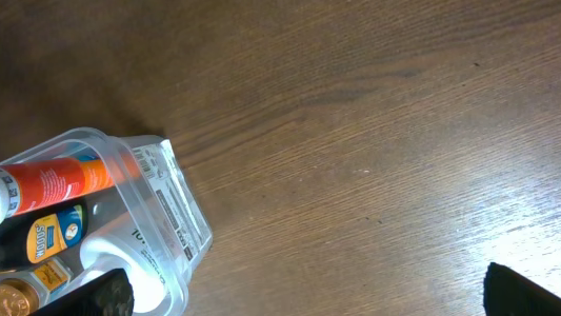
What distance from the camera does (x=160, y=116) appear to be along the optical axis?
30.0 cm

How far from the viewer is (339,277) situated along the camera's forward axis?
0.992 ft

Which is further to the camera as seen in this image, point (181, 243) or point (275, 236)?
point (275, 236)

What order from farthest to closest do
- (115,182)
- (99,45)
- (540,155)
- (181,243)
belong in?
1. (99,45)
2. (540,155)
3. (181,243)
4. (115,182)

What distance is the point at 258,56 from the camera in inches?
11.08

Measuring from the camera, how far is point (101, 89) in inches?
11.92

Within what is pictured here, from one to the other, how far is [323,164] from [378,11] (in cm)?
12.9

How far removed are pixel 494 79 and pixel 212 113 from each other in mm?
230

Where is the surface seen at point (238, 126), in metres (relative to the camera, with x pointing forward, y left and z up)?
(0.293, 0.035, 0.026)

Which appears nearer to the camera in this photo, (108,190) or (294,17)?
(294,17)

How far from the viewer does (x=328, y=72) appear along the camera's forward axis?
276 millimetres

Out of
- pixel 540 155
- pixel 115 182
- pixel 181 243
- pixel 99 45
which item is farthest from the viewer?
pixel 99 45

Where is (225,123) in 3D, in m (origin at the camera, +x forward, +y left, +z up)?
(0.294, 0.046, 0.029)

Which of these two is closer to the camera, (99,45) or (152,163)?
(152,163)

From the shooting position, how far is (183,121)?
29.8cm

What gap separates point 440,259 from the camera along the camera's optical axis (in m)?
0.288

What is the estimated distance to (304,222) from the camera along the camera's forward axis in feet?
0.979

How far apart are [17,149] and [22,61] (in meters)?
0.079

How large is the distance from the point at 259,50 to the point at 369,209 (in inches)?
6.37

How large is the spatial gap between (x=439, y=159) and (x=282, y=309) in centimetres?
19.3

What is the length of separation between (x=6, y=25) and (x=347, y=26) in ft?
0.959

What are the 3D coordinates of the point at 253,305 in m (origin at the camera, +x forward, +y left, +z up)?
(0.317, 0.025, -0.138)

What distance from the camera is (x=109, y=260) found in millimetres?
213
